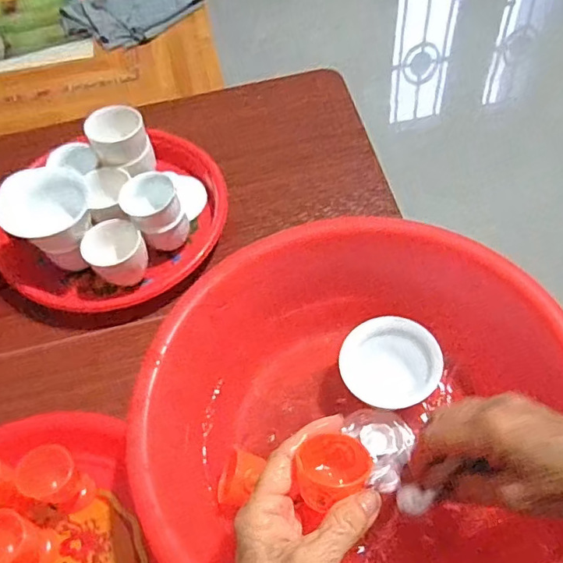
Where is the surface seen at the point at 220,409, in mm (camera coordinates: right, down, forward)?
(-50, 112, 413)

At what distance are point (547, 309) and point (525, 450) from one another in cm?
14.7

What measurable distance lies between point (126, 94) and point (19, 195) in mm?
315

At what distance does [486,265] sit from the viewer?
1.268ft

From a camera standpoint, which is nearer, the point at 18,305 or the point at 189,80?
the point at 18,305

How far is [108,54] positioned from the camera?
2.759ft

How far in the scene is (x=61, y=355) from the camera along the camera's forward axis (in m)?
0.505

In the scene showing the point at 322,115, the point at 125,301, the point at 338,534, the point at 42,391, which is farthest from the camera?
the point at 322,115

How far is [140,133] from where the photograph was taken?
581mm

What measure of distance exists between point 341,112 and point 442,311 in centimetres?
33.6

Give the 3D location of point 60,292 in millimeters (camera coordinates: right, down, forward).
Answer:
(-218, 20, 530)

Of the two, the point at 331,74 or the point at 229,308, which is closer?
the point at 229,308

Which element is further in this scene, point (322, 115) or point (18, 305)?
point (322, 115)

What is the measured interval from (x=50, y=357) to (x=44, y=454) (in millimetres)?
127

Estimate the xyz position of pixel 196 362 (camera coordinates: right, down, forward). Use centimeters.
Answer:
(-6.8, 7.1, 40.8)

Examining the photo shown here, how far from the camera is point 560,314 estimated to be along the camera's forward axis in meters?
0.350

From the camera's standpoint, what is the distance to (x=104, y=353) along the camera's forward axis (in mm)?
508

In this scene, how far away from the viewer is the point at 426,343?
409 mm

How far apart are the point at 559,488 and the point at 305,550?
13.6cm

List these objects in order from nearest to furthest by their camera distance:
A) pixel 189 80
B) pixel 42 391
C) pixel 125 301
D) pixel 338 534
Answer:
pixel 338 534 → pixel 42 391 → pixel 125 301 → pixel 189 80

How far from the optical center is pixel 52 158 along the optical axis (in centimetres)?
60.3

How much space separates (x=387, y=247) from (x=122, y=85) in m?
0.539

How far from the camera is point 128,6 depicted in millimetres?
881
